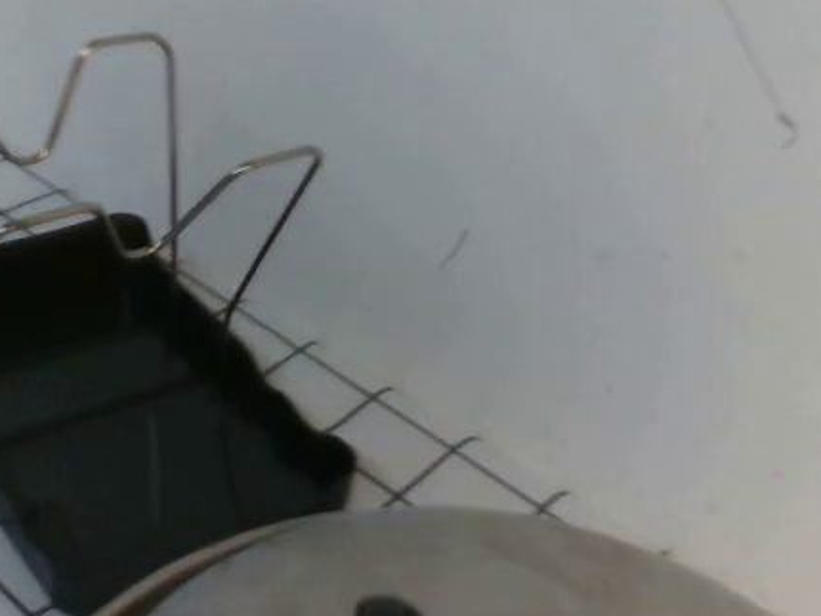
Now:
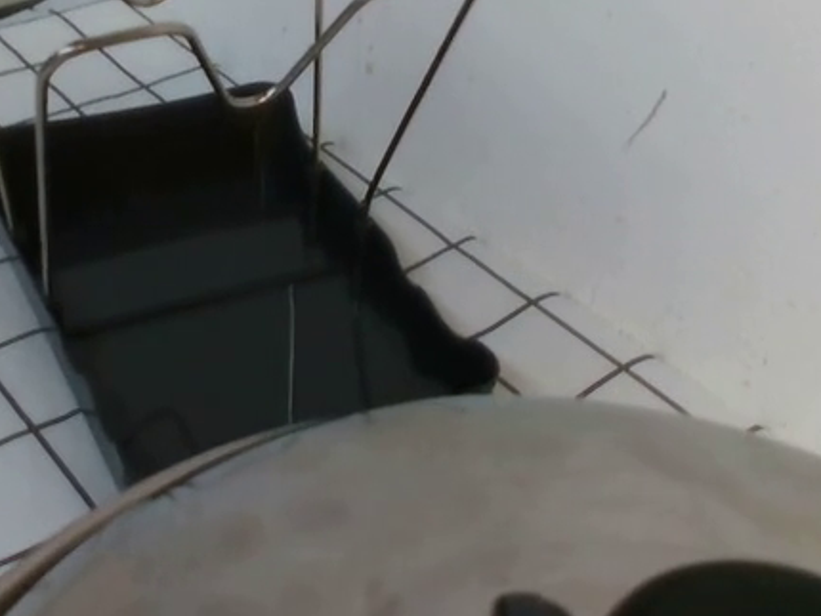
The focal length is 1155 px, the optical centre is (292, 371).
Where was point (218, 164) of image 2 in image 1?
[86, 287]
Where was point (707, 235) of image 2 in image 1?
[513, 341]
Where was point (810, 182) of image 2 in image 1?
[591, 301]
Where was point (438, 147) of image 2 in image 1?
[282, 268]
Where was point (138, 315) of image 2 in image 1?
[33, 430]
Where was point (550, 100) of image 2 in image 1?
[380, 232]
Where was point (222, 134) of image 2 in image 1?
[87, 259]
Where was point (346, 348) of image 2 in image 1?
[221, 447]
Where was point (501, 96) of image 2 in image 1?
[337, 228]
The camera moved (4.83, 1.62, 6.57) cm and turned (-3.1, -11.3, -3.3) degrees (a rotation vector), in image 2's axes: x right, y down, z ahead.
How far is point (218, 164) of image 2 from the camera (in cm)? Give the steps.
In image 1: (86, 287)
Lens distortion: small
With the camera's turn undone = (86, 287) rotated by (3.1, 11.3, 3.3) degrees = (322, 220)
Shift in x = 322 − 218 = 104 px
Pixels from centre = 322 − 292 = 30 px
Depth = (focal length × move right − pixels from centre × move ahead) / shift = (1155 × 4.83 − 30 × 6.57) / 104 = (5578.65 − 197.1) / 104 = 5381.55 / 104 = 51.7 cm
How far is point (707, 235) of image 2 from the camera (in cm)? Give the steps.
In image 1: (513, 341)
Lens distortion: small
With the camera's turn undone = (513, 341) rotated by (3.1, 11.3, 3.3) degrees = (766, 295)
Shift in y = 295 − 235 = 60 px
Pixels from centre = 295 − 371 = -76 px
Depth = (focal length × move down − pixels from centre × move ahead) / shift = (1155 × 1.62 − (-76) × 6.57) / 60 = (1871.1 − (-499.32)) / 60 = 2370.42 / 60 = 39.5 cm
